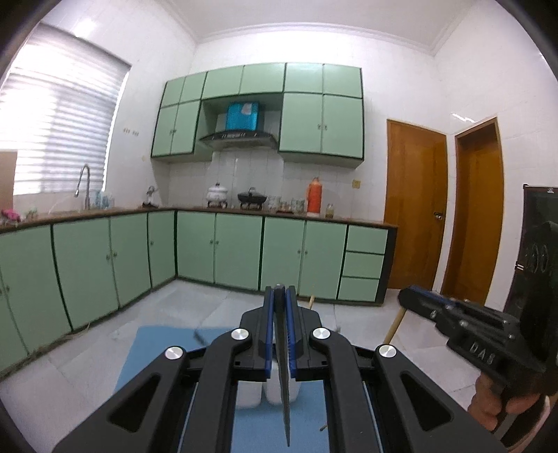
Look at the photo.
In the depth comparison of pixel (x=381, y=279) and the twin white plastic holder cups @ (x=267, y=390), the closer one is the twin white plastic holder cups @ (x=267, y=390).
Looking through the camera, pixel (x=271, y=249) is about 1.89 meters away.
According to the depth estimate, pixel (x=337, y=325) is 1.52 meters from the camera.
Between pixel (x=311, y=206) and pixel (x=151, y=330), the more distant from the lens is pixel (x=311, y=206).
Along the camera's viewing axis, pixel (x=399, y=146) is 2.04 meters out.
